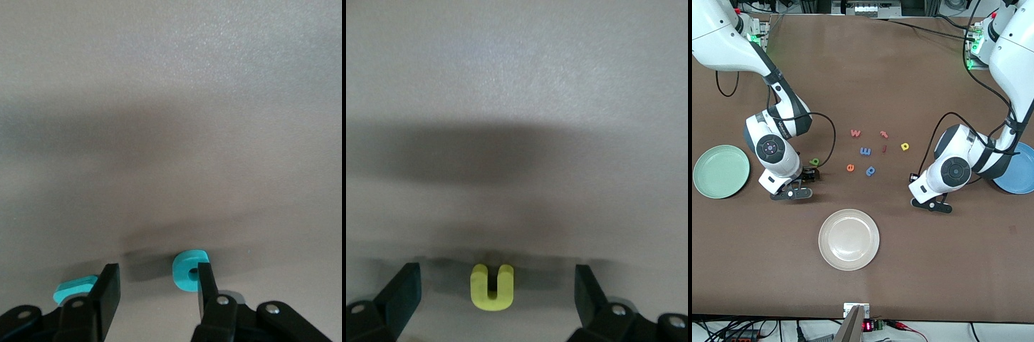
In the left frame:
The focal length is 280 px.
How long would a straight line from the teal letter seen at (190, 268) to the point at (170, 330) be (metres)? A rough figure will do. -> 0.06 m
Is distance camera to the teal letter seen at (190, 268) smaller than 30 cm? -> Yes
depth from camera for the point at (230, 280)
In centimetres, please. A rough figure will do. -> 17 cm
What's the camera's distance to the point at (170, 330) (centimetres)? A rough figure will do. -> 18 cm
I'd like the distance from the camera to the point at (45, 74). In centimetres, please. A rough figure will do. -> 13 cm
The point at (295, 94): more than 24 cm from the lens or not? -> No
